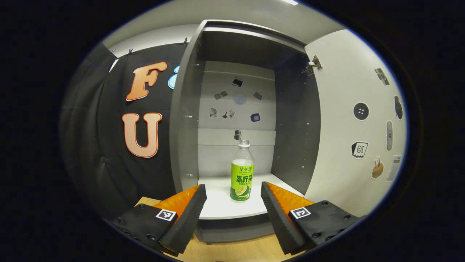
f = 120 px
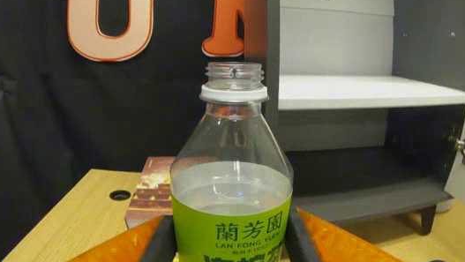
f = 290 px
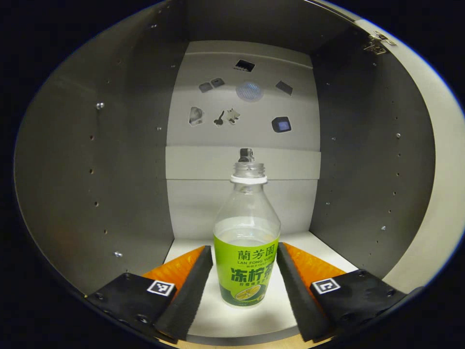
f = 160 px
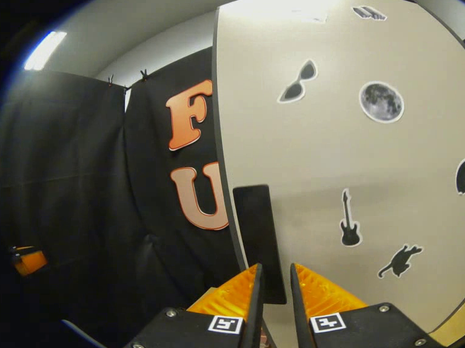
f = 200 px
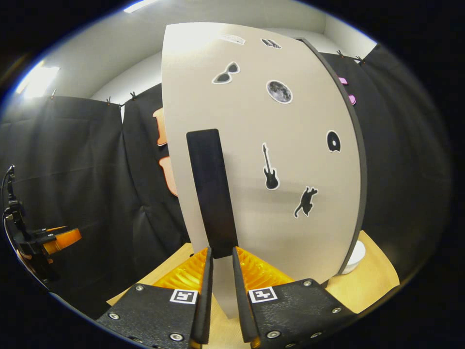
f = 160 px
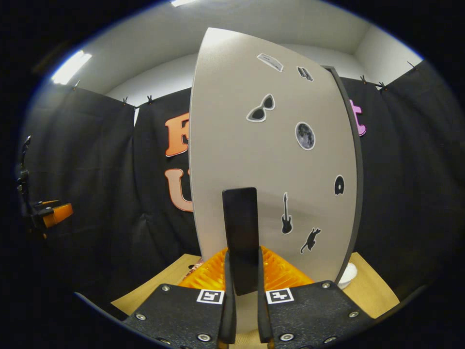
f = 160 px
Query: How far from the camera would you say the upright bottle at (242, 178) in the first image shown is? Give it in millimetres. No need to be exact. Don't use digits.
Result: Seventy-nine millimetres.
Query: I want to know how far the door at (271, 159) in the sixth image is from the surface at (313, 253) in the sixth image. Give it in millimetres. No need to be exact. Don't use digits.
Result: One hundred thirty-five millimetres.
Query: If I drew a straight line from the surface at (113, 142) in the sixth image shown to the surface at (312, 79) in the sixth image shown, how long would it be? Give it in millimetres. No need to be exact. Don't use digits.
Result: Four hundred forty-nine millimetres.
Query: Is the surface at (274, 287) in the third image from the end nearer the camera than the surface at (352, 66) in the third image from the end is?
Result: No.
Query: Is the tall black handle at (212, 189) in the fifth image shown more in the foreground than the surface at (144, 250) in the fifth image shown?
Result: Yes.
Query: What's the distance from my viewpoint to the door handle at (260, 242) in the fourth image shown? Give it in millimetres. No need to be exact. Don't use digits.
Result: One hundred thirty-five millimetres.
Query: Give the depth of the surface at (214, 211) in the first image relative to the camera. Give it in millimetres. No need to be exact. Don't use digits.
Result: Sixty-eight millimetres.
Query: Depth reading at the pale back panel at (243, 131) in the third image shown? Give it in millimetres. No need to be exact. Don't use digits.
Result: Three hundred thirteen millimetres.
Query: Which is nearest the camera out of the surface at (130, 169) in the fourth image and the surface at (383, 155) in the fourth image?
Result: The surface at (383, 155) in the fourth image.
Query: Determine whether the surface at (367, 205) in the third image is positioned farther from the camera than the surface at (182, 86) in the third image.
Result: No.
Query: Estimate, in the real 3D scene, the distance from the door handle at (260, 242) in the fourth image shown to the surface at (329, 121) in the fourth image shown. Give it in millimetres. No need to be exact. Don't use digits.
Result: One hundred ten millimetres.
